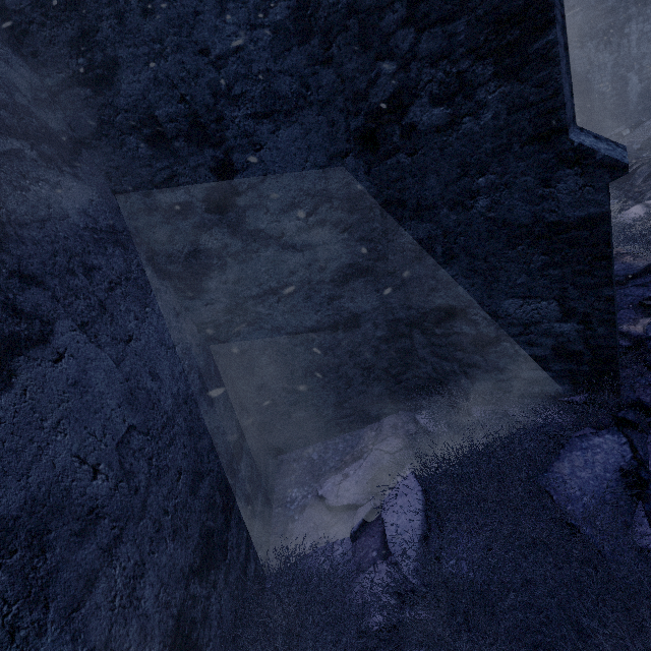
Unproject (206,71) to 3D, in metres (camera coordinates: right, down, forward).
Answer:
(-0.90, -1.92, 2.47)

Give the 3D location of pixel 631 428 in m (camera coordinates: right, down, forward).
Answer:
(2.08, 0.70, 2.22)

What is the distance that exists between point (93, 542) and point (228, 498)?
126cm

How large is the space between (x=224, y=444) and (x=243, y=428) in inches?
19.0

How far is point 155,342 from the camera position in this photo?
2529mm

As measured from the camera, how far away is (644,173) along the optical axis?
21.0ft

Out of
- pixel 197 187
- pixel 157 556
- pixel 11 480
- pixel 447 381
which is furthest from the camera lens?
pixel 447 381

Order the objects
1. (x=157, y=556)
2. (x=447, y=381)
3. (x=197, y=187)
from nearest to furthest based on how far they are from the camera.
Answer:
(x=157, y=556) → (x=197, y=187) → (x=447, y=381)

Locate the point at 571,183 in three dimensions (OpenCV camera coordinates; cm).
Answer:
(154, -89, 204)

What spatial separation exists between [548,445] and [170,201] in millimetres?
3571

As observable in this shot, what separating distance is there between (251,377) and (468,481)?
2262 mm

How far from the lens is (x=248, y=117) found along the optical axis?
8.52 feet

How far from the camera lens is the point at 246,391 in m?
3.62

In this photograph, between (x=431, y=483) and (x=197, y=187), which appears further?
(x=197, y=187)

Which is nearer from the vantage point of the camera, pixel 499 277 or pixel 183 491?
pixel 183 491

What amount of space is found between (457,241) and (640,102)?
14577 millimetres

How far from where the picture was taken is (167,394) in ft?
7.98

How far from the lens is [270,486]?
11.4 ft

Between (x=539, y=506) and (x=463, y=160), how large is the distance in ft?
7.85

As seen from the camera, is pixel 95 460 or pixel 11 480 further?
pixel 95 460

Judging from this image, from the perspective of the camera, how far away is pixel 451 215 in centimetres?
251

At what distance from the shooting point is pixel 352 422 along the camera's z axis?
3861 millimetres

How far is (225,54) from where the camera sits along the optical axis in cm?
243
